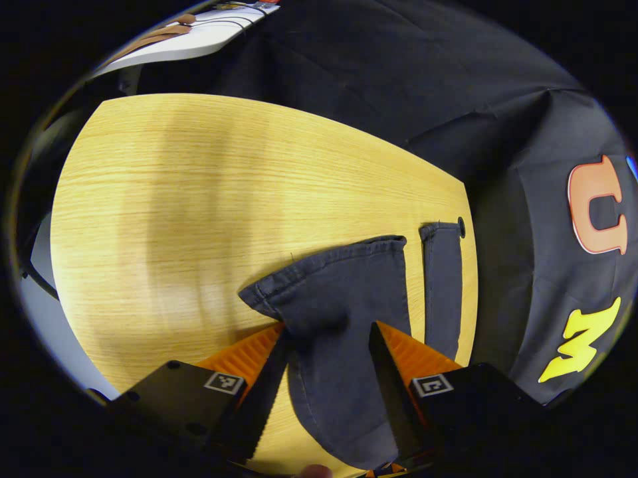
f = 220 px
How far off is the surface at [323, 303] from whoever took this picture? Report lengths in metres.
0.156 metres.
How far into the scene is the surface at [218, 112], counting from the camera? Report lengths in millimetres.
126 millimetres.
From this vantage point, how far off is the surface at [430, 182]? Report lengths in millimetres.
327 millimetres.
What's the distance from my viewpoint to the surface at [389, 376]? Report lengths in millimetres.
82 millimetres.
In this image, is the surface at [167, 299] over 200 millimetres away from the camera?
No.
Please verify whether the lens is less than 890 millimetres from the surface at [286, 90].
Yes.
